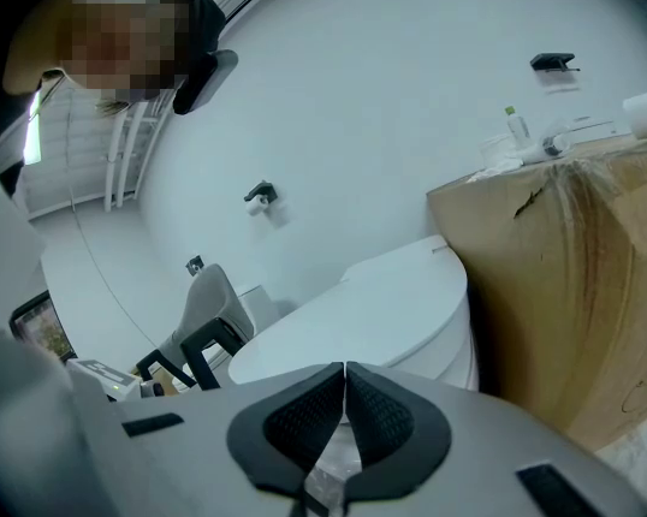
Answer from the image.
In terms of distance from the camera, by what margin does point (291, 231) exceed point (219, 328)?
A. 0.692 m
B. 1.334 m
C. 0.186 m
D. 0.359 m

A

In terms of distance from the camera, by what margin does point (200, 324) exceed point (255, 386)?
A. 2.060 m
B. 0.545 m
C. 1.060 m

B

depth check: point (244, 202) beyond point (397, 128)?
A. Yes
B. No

A

